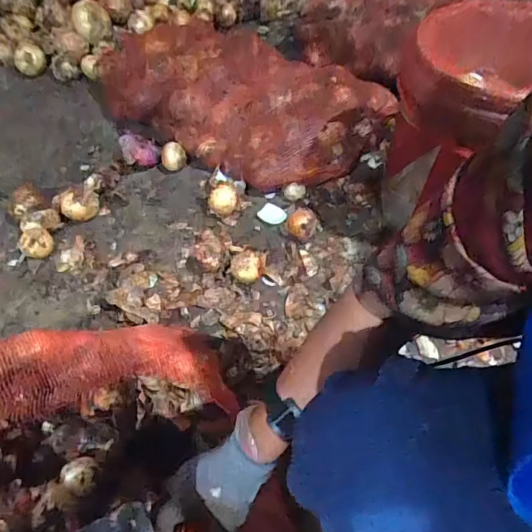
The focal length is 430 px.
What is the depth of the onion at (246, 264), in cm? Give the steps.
Endpoints: (229, 268), (263, 268)
True span ≈ 6.8 cm
Span in the image = 263 - 229 = 34 px
Distance from the camera = focal length × true span / span in the image = 430 × 6.8 / 34 = 86.0 cm
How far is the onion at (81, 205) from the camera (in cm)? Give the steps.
Endpoints: (58, 205), (99, 205)
True span ≈ 9.2 cm
Span in the image = 99 - 58 = 41 px
Distance from the camera = focal length × true span / span in the image = 430 × 9.2 / 41 = 96.5 cm
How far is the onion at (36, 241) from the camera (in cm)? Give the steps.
Endpoints: (18, 243), (55, 243)
True span ≈ 7.8 cm
Span in the image = 55 - 18 = 37 px
Distance from the camera = focal length × true span / span in the image = 430 × 7.8 / 37 = 90.6 cm
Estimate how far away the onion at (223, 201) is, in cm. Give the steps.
Endpoints: (223, 182), (223, 217)
True span ≈ 7.7 cm
Span in the image = 217 - 182 = 35 px
Distance from the camera = focal length × true span / span in the image = 430 × 7.7 / 35 = 94.6 cm
